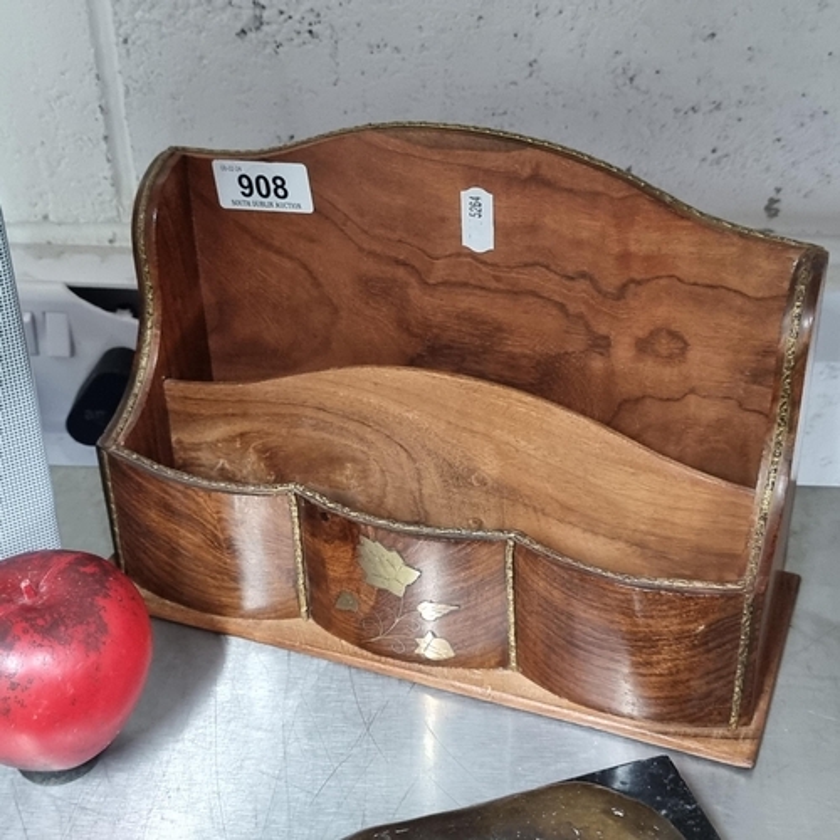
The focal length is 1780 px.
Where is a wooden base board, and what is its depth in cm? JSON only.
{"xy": [514, 684], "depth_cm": 74.3}
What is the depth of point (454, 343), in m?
0.808
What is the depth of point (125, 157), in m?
0.902
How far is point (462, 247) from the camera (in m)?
0.785
